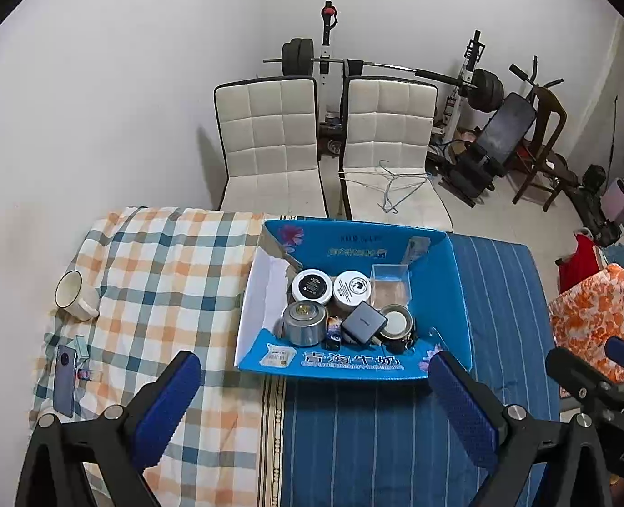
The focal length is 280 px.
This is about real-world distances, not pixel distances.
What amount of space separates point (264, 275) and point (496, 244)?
547mm

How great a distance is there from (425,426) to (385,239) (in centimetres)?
33.1

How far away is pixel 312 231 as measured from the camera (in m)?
0.471

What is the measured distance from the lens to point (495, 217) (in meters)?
1.598

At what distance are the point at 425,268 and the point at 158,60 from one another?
98.5 cm

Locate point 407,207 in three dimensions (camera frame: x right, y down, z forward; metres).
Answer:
(0.372, -0.182, 1.033)

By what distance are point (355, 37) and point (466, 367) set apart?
6.518 ft

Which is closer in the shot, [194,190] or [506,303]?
[506,303]

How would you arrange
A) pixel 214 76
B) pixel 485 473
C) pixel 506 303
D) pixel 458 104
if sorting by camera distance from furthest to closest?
pixel 458 104 > pixel 214 76 > pixel 506 303 > pixel 485 473

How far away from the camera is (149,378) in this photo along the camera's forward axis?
0.406 m

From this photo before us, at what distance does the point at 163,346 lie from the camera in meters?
0.443

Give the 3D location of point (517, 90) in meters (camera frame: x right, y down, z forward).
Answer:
(1.666, -1.373, 1.513)

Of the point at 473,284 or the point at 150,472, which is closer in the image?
the point at 150,472

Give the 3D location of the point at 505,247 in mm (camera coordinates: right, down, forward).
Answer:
(480, -23, 572)

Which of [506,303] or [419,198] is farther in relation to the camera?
[419,198]

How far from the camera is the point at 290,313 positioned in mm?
419

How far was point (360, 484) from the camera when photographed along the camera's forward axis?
319mm

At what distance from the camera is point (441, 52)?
1.478 metres

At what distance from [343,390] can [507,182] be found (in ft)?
7.427

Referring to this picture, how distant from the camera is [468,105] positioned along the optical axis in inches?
68.54

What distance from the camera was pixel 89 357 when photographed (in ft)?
1.354

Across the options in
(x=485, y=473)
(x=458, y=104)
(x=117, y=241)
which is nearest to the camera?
(x=485, y=473)

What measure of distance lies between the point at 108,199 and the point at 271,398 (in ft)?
2.187
